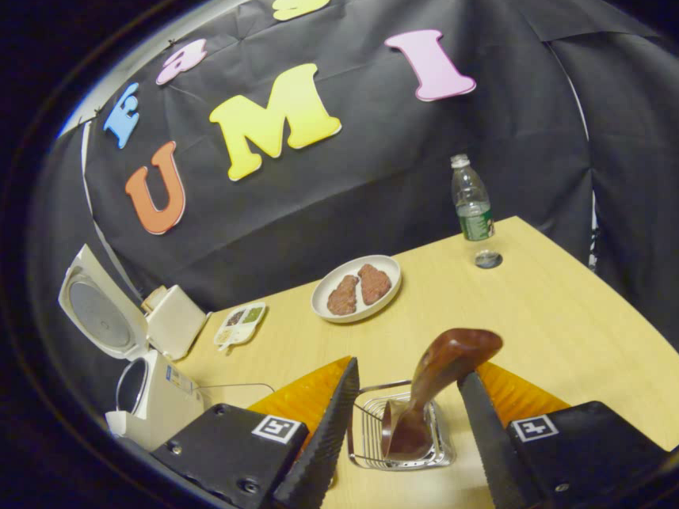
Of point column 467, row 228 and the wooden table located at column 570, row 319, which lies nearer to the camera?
The closer one is the wooden table located at column 570, row 319.

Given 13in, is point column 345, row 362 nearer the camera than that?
Yes

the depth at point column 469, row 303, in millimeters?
The depth is 346mm.

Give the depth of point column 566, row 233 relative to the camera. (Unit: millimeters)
About 604mm.

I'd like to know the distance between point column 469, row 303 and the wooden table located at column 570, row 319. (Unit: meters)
Just about 0.162m.

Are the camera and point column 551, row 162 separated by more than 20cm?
Yes

